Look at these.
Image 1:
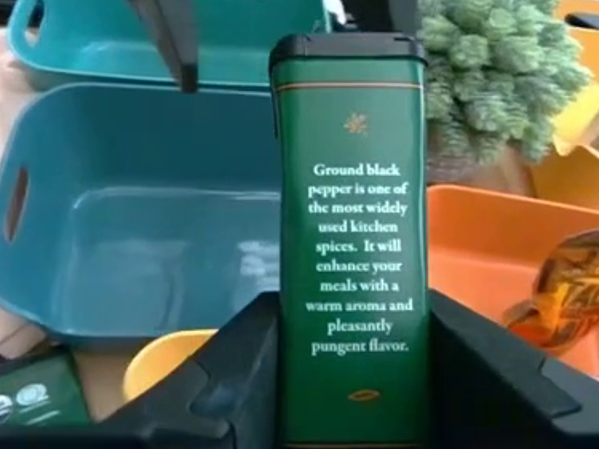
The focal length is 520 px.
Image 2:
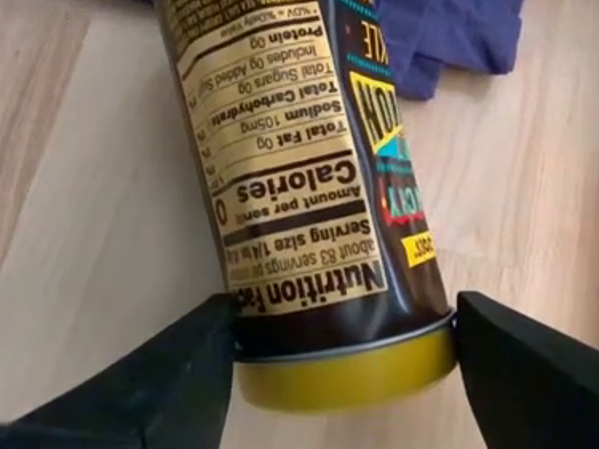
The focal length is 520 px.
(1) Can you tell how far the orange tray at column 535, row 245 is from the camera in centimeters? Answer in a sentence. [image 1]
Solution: It's about 34.9 centimeters away.
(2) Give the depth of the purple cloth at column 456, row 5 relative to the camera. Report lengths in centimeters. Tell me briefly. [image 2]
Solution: Around 14.1 centimeters.
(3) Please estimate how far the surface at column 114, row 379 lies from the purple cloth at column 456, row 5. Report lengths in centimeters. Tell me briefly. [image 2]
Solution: Looks like 12.8 centimeters.
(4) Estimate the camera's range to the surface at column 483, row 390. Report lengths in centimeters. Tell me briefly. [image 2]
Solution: 9.1 centimeters from the camera.
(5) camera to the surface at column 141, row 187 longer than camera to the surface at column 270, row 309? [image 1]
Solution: Yep.
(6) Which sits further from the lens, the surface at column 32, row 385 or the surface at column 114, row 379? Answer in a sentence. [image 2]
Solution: The surface at column 32, row 385 is further.
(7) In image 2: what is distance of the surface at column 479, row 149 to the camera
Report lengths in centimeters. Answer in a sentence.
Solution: It's roughly 14.4 centimeters from the lens.
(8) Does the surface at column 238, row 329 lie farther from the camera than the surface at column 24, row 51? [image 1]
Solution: Nope.
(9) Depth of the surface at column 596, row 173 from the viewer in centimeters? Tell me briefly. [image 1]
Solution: Close to 33.3 centimeters.
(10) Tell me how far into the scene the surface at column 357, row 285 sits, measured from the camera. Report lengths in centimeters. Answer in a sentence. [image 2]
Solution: The camera is 8.5 centimeters from the surface at column 357, row 285.
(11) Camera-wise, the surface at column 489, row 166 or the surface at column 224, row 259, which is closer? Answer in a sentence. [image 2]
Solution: The surface at column 224, row 259 is closer to the camera.
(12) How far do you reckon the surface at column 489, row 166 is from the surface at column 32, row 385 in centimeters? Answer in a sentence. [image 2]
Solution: They're about 13.1 centimeters apart.
